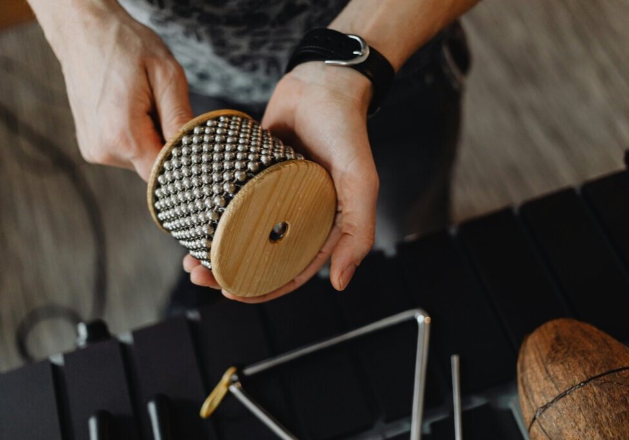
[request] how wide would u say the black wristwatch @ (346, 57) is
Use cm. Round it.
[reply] Probably around 2 centimetres.
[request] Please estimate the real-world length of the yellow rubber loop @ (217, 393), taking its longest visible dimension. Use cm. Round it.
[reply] Maybe 4 centimetres.
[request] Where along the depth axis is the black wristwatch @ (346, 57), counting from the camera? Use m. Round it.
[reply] I'd say 0.54 metres.
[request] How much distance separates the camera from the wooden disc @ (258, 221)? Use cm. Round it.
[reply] Looks like 48 centimetres.
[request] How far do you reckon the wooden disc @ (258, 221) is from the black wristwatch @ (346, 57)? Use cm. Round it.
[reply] Roughly 14 centimetres.
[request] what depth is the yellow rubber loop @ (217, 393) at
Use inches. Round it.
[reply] I'd estimate 21 inches.
